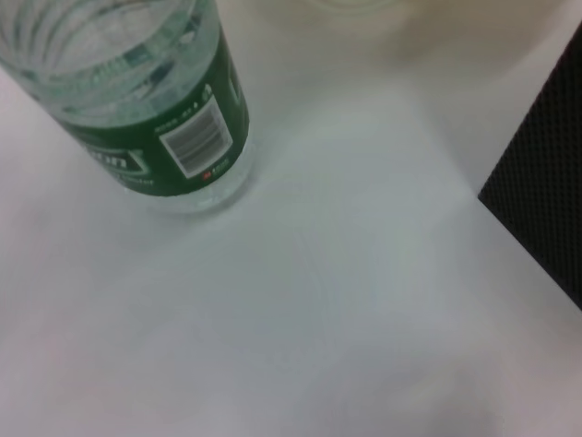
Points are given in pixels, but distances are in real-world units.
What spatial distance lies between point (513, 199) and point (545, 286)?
0.122ft

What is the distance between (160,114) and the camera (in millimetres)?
158

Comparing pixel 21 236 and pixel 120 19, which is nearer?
pixel 120 19

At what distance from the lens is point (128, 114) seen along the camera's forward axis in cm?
15.4

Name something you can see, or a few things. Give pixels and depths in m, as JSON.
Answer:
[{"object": "pen holder", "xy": [546, 208], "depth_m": 0.186}]

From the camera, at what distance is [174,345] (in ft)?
0.703

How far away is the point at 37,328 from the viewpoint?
0.221 meters

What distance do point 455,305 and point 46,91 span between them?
0.508ft

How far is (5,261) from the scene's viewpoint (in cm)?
23.2

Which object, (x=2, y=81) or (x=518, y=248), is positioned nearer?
(x=518, y=248)

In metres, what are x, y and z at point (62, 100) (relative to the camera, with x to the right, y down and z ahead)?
(-0.059, -0.031, 0.147)

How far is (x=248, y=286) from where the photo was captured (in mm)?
220

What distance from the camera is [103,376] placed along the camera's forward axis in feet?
0.698

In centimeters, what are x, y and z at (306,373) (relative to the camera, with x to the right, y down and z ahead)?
(0.6, 5.7, 20.7)

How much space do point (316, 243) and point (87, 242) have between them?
0.094 meters

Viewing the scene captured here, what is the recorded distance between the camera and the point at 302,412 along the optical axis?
0.202 meters

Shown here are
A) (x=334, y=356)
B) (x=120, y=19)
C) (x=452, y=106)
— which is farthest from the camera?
(x=452, y=106)

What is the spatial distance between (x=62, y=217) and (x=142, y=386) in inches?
3.14
